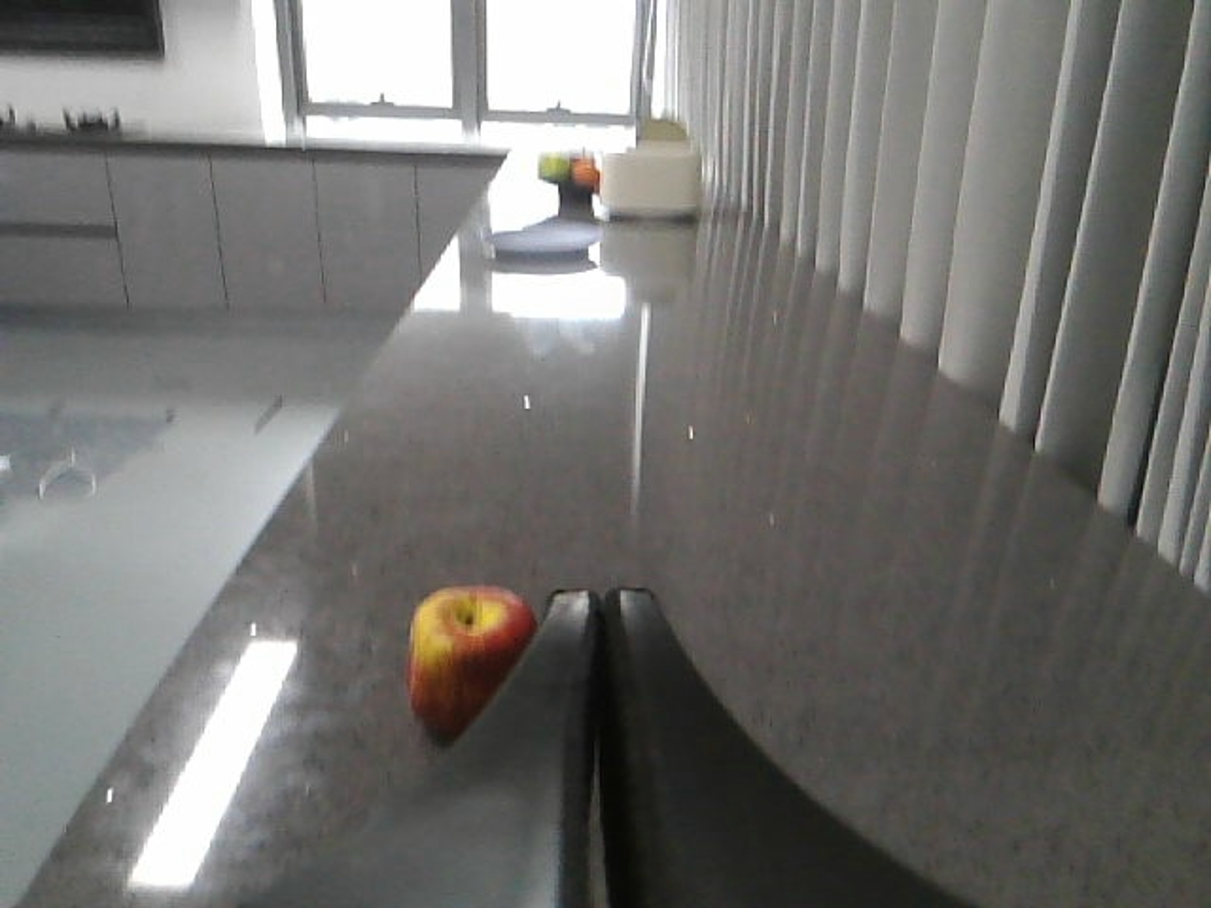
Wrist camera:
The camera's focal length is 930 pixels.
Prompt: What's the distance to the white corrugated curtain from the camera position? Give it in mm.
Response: 984 mm

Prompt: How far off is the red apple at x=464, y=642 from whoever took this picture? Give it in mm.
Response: 456 mm

